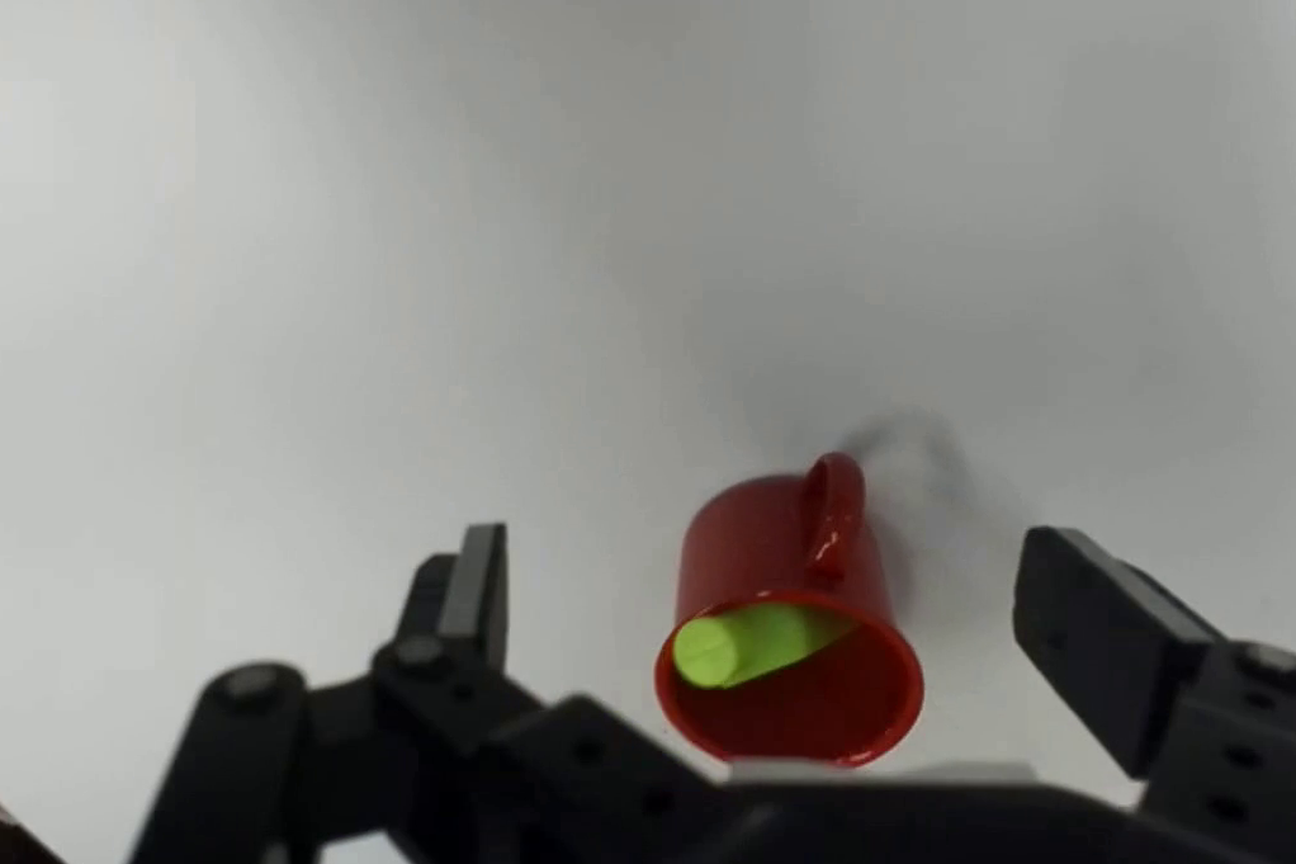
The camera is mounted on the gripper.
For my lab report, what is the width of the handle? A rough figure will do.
roughly 23 mm
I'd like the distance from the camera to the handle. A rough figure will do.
roughly 350 mm
